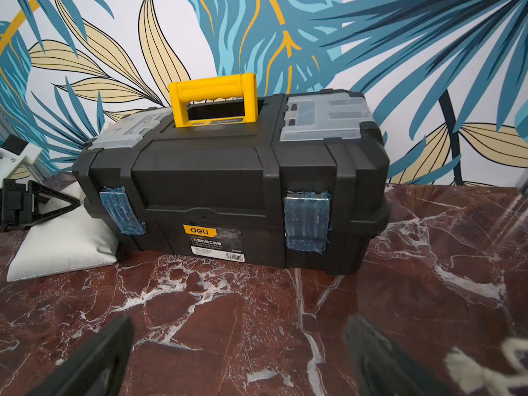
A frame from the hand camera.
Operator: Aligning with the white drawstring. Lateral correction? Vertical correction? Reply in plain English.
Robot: Along its own axes, the gripper should go toward the white drawstring by 8.9 inches to the right and 6.1 inches down.
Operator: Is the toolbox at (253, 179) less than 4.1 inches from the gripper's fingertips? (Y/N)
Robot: N.
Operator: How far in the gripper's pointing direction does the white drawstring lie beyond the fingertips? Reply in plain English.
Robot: Along the tool axis, the white drawstring sits beyond the tool tip by 2.5 inches.
